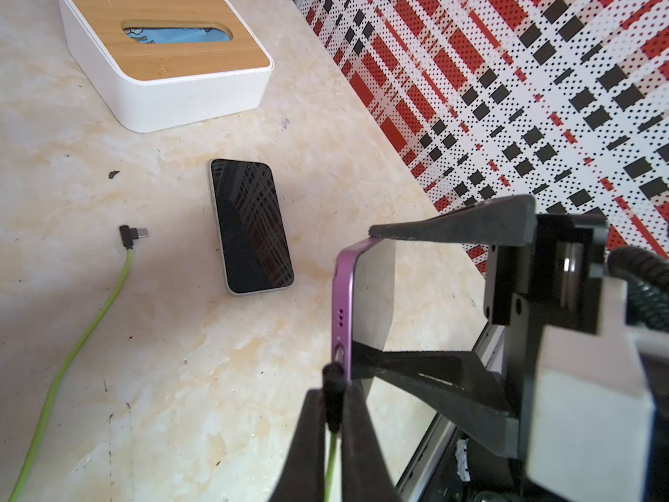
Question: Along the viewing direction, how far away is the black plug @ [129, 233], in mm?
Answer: Approximately 255 mm.

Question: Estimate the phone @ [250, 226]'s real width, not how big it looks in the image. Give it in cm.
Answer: Approximately 6.9 cm.

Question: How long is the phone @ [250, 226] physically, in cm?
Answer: Approximately 14.5 cm.

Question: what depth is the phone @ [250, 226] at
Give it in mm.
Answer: Approximately 315 mm.

